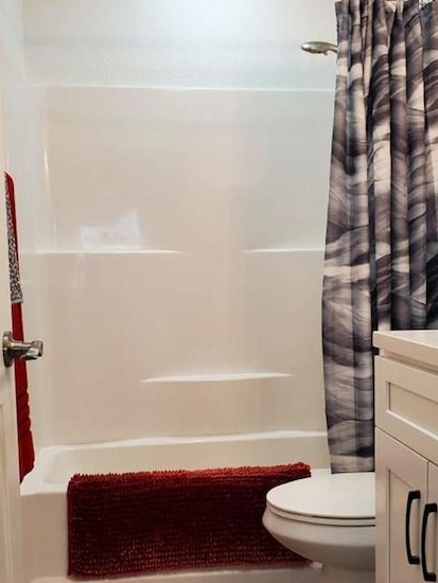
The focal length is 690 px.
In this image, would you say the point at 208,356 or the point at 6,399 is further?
the point at 208,356

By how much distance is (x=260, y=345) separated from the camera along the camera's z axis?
9.89ft

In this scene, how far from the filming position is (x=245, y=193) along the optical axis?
3.04 metres

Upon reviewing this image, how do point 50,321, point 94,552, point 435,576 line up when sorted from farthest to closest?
1. point 50,321
2. point 94,552
3. point 435,576

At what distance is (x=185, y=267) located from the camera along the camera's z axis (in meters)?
2.99

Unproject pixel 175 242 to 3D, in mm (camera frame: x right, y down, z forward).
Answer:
(-186, -209, 3005)

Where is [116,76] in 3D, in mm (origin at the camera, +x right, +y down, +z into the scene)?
(-429, -895, 2989)

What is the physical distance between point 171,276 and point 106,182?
48cm

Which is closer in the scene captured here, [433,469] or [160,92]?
[433,469]

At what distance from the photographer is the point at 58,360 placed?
114 inches

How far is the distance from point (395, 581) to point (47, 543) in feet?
4.14

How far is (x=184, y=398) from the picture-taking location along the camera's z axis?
2.94 metres

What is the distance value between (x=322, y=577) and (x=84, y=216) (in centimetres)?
181

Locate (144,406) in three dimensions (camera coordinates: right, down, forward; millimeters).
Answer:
(-318, 494, 2934)

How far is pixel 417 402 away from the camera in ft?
4.15

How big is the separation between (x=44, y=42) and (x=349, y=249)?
163 centimetres

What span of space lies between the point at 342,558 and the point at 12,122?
1897 mm

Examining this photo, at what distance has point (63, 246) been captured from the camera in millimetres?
2969

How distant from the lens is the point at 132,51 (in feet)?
9.83

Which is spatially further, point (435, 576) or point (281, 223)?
point (281, 223)

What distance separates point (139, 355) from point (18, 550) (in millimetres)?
1730

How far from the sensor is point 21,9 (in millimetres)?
2929

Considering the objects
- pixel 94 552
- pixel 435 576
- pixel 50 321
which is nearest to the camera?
pixel 435 576
